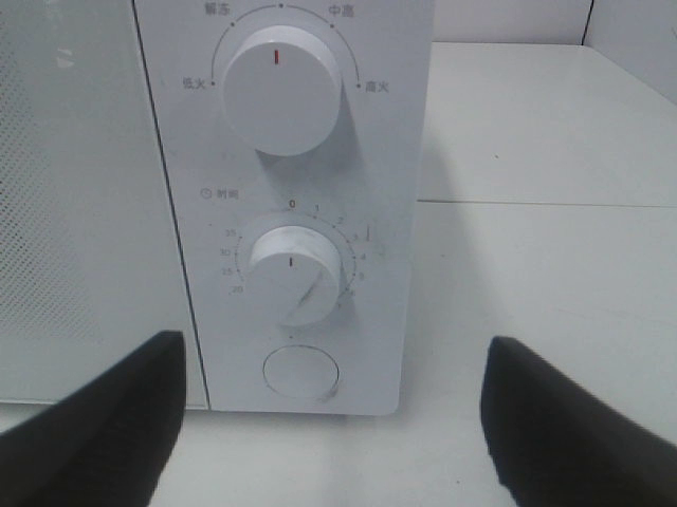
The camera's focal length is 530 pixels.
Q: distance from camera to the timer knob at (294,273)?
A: Approximately 0.196 m.
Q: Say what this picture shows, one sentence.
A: A close view of a white microwave's control panel with two dials and a round button, with dark gripper fingers at the bottom of the frame.
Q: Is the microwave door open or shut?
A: The door looks shut.
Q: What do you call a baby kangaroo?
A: A joey
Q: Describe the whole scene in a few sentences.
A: A white microwave with Chinese labels on its control panel stands on a pale surface, its dotted door window on the left. The panel has two round dials, one above the other, with a round button below them. Two dark, blurry gripper fingers come in from the lower left and lower right, and there are plain white panels in the background.
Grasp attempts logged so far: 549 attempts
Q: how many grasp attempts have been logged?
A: 549 attempts
